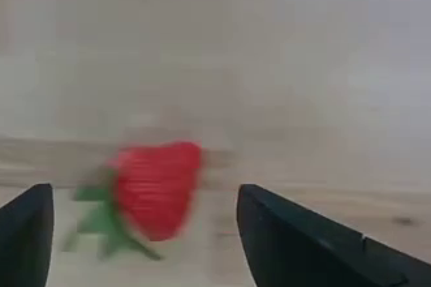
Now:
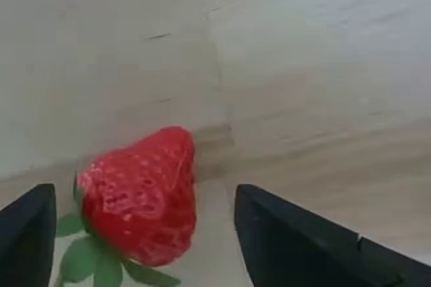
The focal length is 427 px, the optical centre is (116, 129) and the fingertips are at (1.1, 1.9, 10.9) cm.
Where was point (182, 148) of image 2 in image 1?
[194, 160]
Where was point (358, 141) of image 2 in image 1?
[328, 193]
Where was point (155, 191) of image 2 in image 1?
[169, 184]
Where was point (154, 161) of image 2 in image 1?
[173, 163]
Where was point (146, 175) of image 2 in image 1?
[165, 171]
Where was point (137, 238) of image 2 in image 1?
[146, 215]
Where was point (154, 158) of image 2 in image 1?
[173, 161]
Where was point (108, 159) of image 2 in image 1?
[139, 151]
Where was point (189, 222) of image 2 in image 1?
[184, 216]
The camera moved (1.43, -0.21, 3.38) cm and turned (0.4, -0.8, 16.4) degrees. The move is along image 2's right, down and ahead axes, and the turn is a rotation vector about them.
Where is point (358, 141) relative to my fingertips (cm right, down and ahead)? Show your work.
Match in image 1: (328, 193)
Lens distortion: small, but there's too little parallax to triangulate reliably
Depth ≈ 12.0 cm
Right of the camera = (x − centre x) × depth ÷ focal length = (358 − 116) × 12.0 ÷ 427 = 6.8 cm
Down from the camera = (y − centre y) × depth ÷ focal length = (141 − 129) × 12.0 ÷ 427 = 0.3 cm
From the fingertips = (right, down, depth) − fingertips = (6.8, 0.3, 12.0) − (1.1, 1.9, 10.9) = (5.7, -1.6, 1.1) cm
Would closing now pinch that exact spot? no
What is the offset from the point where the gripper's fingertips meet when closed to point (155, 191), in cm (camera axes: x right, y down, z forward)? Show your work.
Match in image 1: (169, 184)
Lens distortion: small
Corrected for the turn = (169, 184) rotated by (-0.4, 0.8, -16.4) degrees = (189, 169)
Shift in x = 189 − 155 = 34 px
Pixels from centre = 189 − 116 = 73 px
Depth = (focal length × move right − pixels from centre × move ahead) ÷ shift = (427 × 1.43 − 73 × 3.38) ÷ 34 = (610.61 − 246.74) ÷ 34 = 363.87 ÷ 34 = 10.7 cm
Right of the camera = (x − centre x) × depth ÷ focal length = (155 − 116) × 10.7 ÷ 427 = 1.0 cm
Down from the camera = (y − centre y) × depth ÷ focal length = (191 − 129) × 10.7 ÷ 427 = 1.6 cm
From the fingertips = (right, down, depth) − fingertips = (1.0, 1.6, 10.7) − (1.1, 1.9, 10.9) = (-0.1, -0.3, -0.2) cm
Would closing now pinch that exact spot? yes
